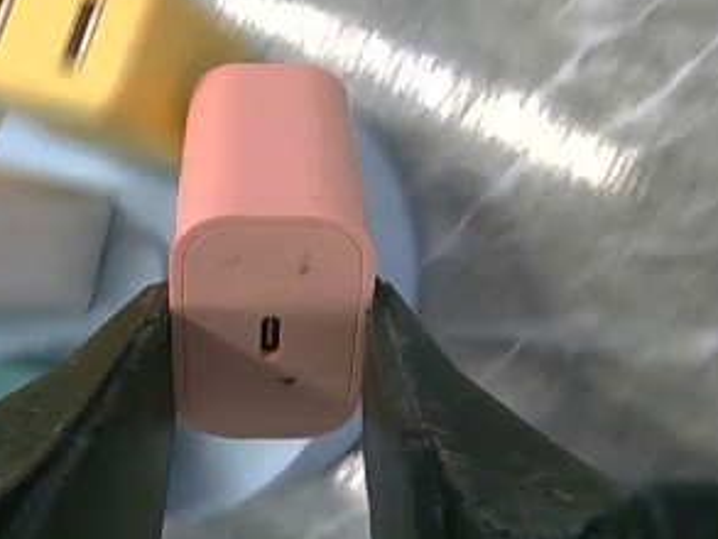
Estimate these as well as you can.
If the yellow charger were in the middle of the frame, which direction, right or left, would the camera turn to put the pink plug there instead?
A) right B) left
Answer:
A)
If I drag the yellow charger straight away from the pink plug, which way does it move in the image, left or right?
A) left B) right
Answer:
A)
